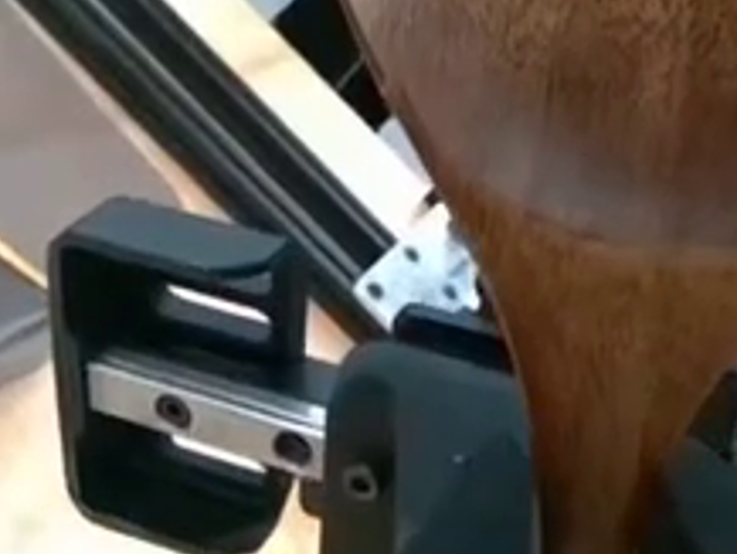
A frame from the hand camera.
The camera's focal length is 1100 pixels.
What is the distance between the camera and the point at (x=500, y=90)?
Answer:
8.3 cm.
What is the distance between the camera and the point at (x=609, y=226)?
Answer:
8.4 cm.
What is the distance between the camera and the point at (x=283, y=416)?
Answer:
16.9 cm.
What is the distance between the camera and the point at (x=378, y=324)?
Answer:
55.9 cm.
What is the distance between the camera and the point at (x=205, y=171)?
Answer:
56.4 cm.
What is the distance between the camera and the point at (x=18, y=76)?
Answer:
44.0 cm.
